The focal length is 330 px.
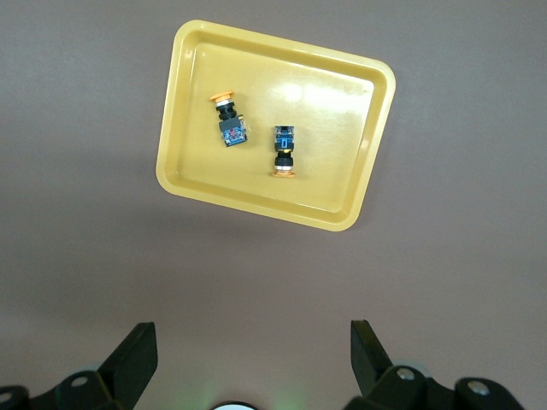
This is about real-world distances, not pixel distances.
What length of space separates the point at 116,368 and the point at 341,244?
0.480m

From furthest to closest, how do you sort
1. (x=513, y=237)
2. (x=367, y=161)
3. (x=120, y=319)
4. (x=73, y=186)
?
1. (x=120, y=319)
2. (x=73, y=186)
3. (x=513, y=237)
4. (x=367, y=161)

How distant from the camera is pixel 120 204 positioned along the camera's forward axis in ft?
1.888

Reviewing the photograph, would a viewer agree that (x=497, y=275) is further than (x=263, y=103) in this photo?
Yes

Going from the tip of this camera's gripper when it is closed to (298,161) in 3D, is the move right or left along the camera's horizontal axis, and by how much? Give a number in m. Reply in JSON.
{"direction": "right", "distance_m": 0.049}

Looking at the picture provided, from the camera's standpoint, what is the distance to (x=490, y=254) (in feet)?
1.799

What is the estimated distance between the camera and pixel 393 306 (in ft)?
1.911

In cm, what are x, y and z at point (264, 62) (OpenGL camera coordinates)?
(-1.7, 22.1, -50.7)

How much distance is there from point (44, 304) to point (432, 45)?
2.668ft

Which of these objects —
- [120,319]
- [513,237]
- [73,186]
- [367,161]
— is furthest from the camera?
[120,319]

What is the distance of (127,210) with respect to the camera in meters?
0.577

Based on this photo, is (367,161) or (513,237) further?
(513,237)

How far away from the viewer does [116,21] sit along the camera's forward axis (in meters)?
0.508

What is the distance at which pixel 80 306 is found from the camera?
62.7 centimetres

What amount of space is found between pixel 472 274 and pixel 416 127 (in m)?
0.269

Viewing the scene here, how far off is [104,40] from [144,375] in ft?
1.797

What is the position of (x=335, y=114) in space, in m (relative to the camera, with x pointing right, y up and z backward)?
(0.094, 0.143, -0.517)

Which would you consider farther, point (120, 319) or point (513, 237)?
point (120, 319)

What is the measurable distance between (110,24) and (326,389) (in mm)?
737

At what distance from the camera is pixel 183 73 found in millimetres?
502

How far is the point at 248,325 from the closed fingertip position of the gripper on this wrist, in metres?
0.476

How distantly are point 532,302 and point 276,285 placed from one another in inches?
17.33

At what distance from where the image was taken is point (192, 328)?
0.621 meters

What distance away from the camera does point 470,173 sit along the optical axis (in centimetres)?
52.1

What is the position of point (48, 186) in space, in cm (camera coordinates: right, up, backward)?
(-40.0, 3.5, -57.7)

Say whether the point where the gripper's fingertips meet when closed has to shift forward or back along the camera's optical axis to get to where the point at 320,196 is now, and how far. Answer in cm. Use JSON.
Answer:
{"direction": "forward", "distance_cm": 38.5}

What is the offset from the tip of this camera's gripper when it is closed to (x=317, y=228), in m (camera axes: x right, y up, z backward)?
(0.082, 0.022, -0.396)
